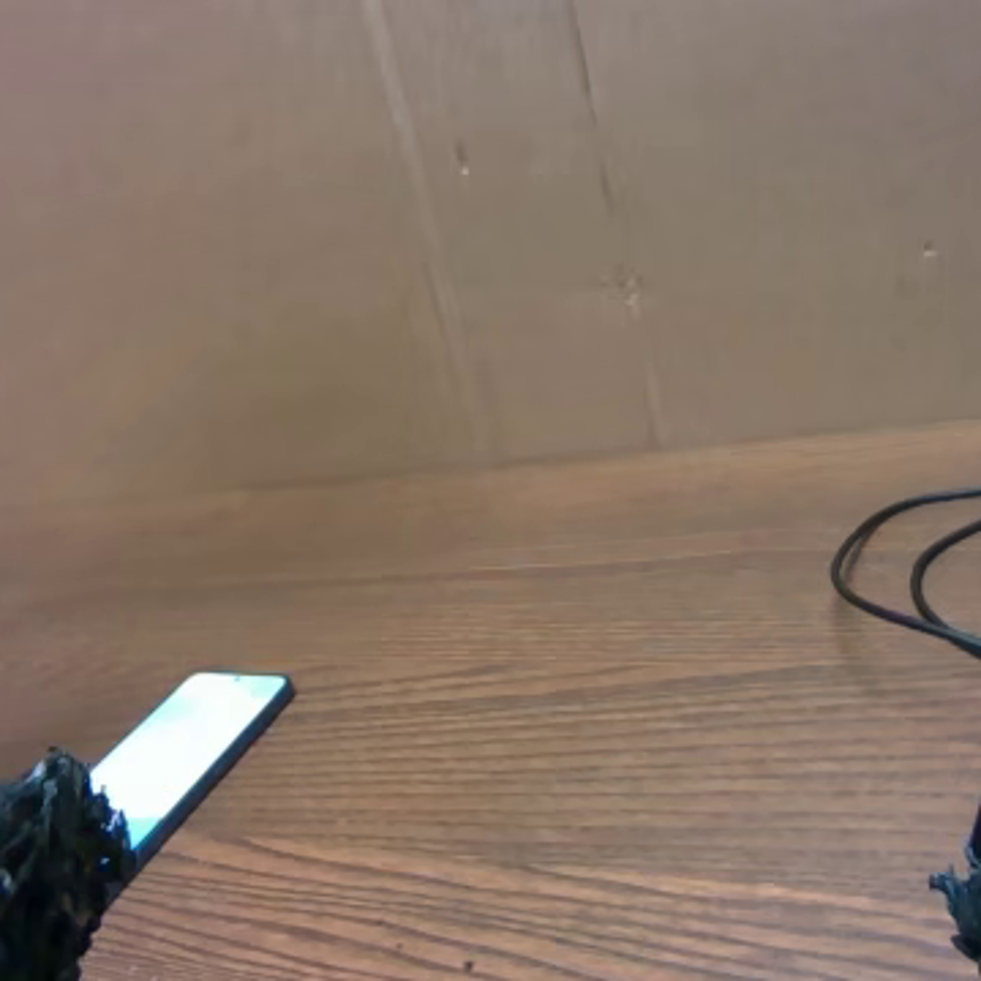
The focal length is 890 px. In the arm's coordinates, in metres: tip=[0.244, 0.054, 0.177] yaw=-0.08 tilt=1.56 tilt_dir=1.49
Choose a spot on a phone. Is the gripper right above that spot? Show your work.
Phone: at (189, 739)
Going straight down, the gripper lands: below the picture
Gap right in the picture: about -0.232 m
Gap up in the picture: about 0.281 m
Picture right, in the arm's axes = (cos(yaw), sin(yaw)) = (cos(-0.08), sin(-0.08)) = (0.997, -0.080)
Picture up, in the arm's axes = (-sin(yaw), cos(yaw)) = (0.080, 0.997)
Move = gap right * picture right + gap up * picture up = -0.232 * (0.997, -0.080) + 0.281 * (0.080, 0.997) = (-0.209, 0.299) m
Goal = tip + move = (0.244, 0.054) + (-0.209, 0.299) = (0.035, 0.353) m
Length of the move = sqrt((-0.209)^2 + 0.299^2) = 0.365 m
Lined up (within 0.02 m)? 0.365 >= 0.02, so no
